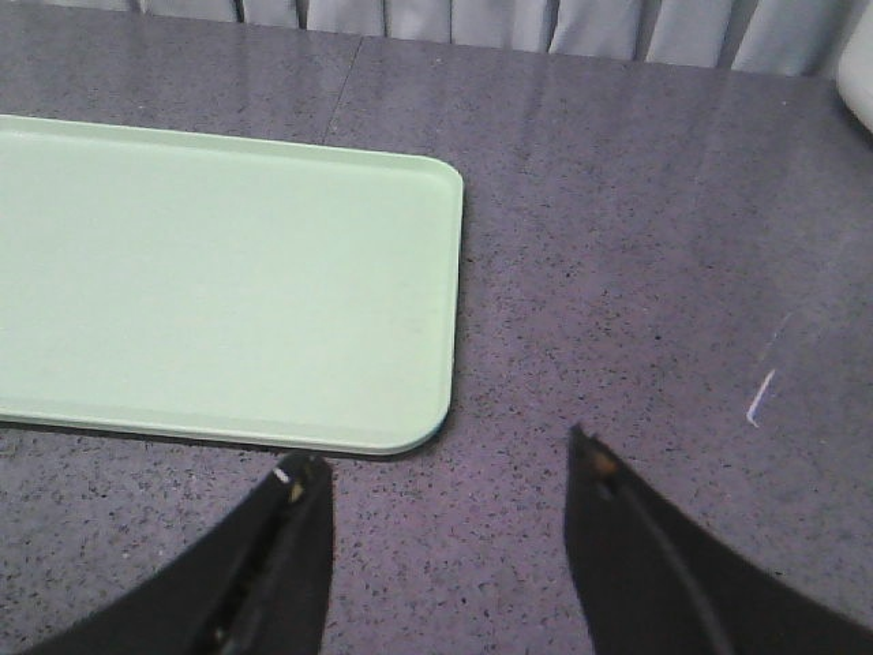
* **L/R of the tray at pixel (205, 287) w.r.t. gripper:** left
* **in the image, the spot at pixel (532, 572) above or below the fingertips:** below
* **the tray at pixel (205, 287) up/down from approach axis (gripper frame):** 5.6 cm down
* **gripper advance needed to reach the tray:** 28.0 cm
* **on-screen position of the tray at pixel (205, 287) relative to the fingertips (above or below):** above
